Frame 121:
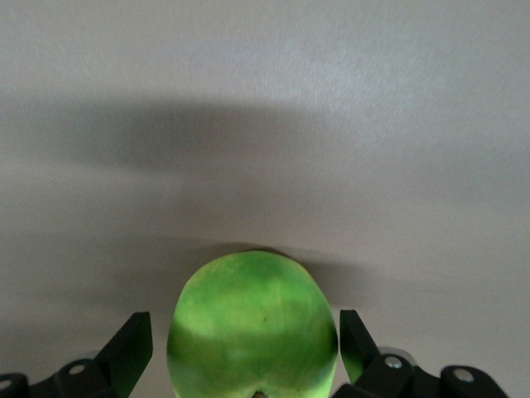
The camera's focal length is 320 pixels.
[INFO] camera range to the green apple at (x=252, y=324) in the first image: 125 millimeters
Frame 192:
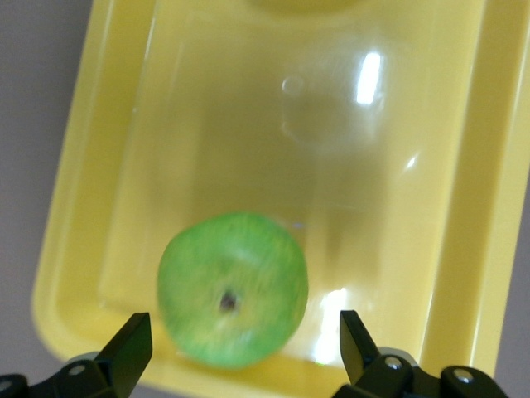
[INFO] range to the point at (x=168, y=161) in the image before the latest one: 163 millimeters
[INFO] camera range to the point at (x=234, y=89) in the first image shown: 153 millimeters
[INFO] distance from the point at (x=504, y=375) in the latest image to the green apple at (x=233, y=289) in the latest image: 175 millimeters
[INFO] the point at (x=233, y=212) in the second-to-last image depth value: 171 millimeters
